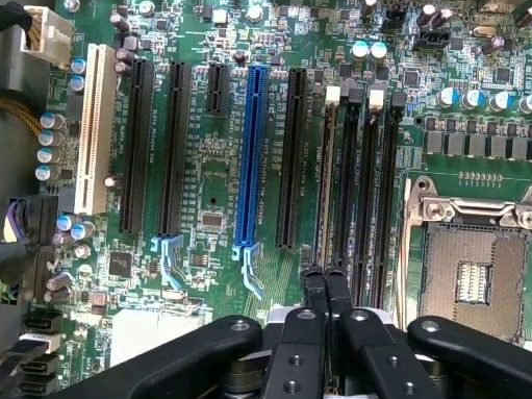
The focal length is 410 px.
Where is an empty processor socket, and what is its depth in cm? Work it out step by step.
Location: (474, 272)
Opposite edges: (426, 277), (521, 285)
Size in pixels = sqrt((521 - 426)^2 + (285 - 277)^2) = 95 px
Actual size ≈ 4.7 cm
Depth = focal length * actual size / size in pixels = 410 * 4.7 / 95 = 20.3 cm
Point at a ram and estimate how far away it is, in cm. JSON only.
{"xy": [326, 179], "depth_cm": 20.8}
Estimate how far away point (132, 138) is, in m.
0.21
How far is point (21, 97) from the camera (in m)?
0.20
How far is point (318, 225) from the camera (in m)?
0.21
